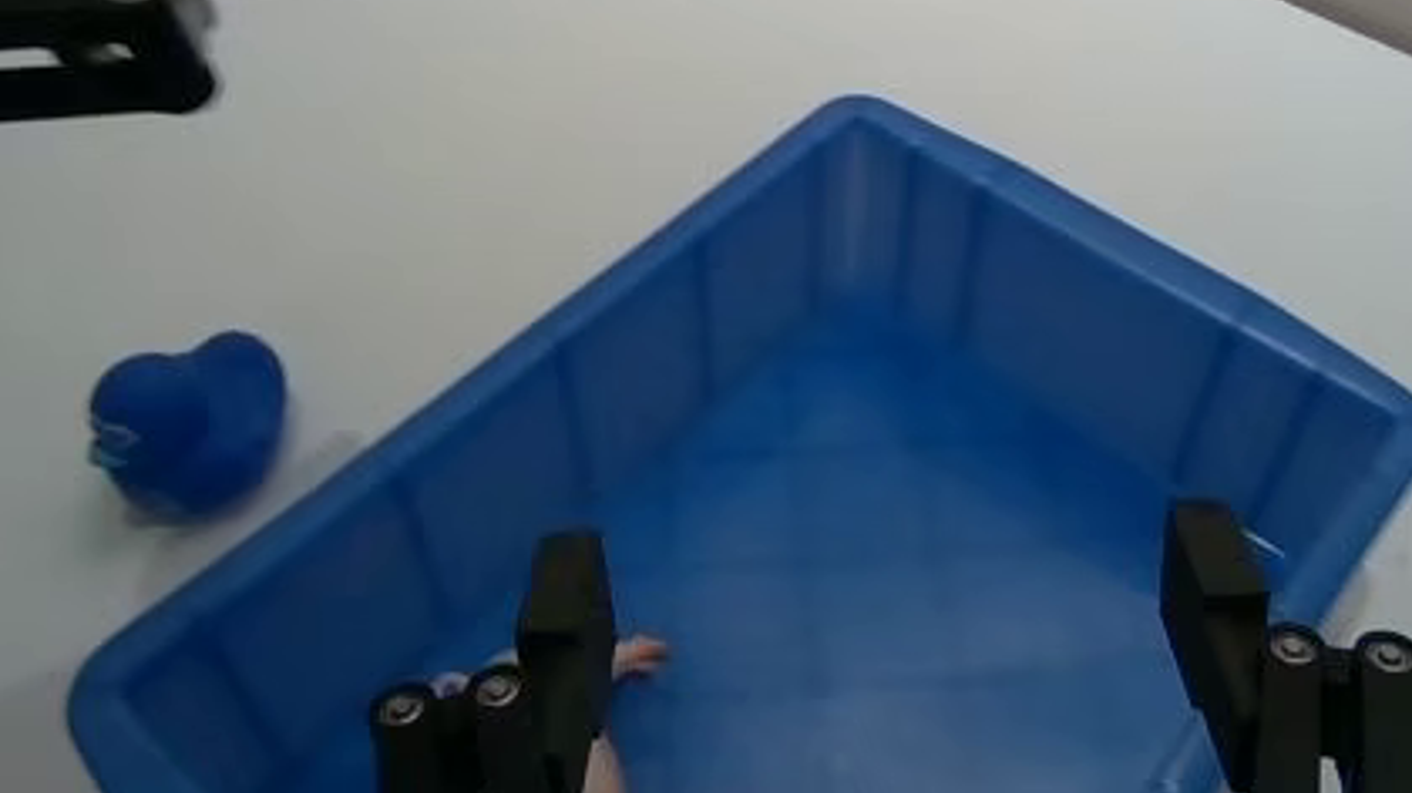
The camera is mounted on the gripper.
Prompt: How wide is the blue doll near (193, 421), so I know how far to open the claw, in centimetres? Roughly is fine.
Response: 5 cm

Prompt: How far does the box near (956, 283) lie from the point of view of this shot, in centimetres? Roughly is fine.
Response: 38 cm

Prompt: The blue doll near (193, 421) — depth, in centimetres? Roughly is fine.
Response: 34 cm

